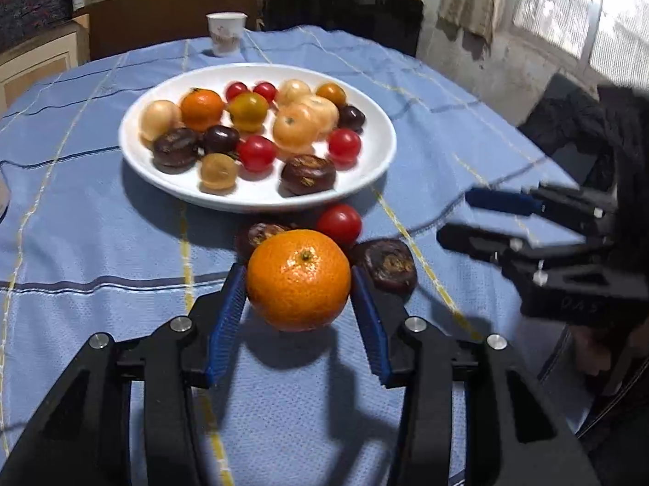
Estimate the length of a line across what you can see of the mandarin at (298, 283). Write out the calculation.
True size ≈ 4.3 cm
Opposite edges: (298, 229), (298, 331)
Apparent size = 331 - 229 = 102 px
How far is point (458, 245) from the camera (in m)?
0.137
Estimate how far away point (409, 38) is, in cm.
146.4
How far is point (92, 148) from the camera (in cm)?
24.2
